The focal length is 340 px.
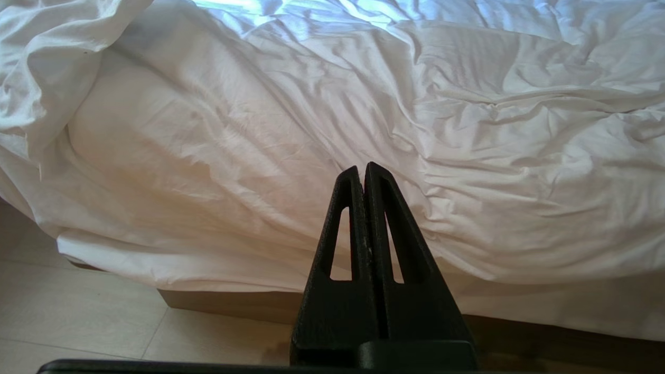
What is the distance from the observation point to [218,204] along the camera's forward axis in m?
0.434

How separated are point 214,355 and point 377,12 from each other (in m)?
0.840

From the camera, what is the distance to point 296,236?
427 mm

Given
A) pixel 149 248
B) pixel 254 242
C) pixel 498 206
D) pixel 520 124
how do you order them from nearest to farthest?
pixel 498 206 < pixel 520 124 < pixel 254 242 < pixel 149 248

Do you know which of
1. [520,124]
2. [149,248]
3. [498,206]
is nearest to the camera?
[498,206]

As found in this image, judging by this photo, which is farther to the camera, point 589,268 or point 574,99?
point 574,99

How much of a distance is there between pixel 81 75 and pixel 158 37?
0.113 m

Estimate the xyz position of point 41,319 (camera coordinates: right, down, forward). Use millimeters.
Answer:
(-718, 327, 844)

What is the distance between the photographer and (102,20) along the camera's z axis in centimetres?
40.7

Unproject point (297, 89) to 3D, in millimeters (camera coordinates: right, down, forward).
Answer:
(-47, -127, 457)

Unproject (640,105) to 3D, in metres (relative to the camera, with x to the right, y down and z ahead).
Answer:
(0.395, -0.104, 0.447)

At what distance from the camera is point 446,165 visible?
0.398 meters

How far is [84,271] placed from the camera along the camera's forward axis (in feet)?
3.074

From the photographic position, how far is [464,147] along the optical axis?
39.5cm

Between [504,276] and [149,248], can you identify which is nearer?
[504,276]

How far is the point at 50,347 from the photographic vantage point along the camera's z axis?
2.608 feet

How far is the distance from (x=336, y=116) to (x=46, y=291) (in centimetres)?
96.0

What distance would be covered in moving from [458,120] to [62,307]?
1.022 metres

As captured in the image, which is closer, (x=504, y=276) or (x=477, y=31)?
(x=504, y=276)

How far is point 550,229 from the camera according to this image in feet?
1.194

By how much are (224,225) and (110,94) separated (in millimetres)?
215

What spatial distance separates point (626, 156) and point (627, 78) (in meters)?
0.217

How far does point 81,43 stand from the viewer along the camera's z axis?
40.4 cm
